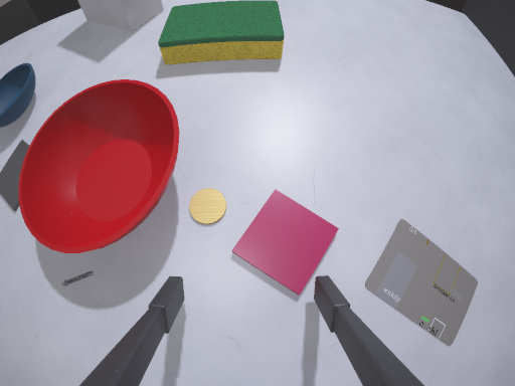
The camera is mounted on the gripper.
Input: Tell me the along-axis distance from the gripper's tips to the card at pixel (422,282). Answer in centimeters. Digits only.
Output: 0.9
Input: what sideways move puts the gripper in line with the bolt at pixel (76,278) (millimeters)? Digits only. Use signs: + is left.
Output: 113
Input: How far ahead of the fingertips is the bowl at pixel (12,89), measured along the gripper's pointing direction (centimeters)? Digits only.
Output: 9.2
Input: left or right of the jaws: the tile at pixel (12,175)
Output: left
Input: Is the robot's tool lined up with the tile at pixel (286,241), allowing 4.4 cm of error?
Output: Yes
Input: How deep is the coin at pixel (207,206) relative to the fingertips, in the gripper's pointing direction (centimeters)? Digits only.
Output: 3.5
